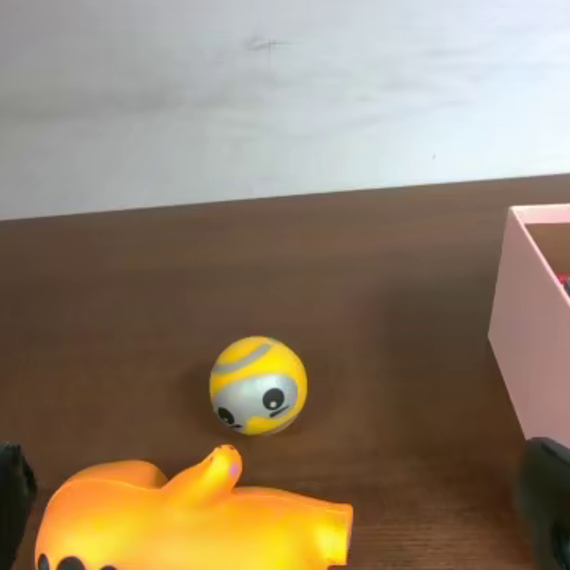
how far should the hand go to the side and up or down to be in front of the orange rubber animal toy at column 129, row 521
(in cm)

5.9 to the left, 10.4 down

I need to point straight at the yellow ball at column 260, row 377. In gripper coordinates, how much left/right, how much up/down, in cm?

0.9 to the left, 10.4 down

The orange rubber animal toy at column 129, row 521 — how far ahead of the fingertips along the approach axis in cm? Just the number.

7.3

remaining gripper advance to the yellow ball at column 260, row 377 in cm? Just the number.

17.1

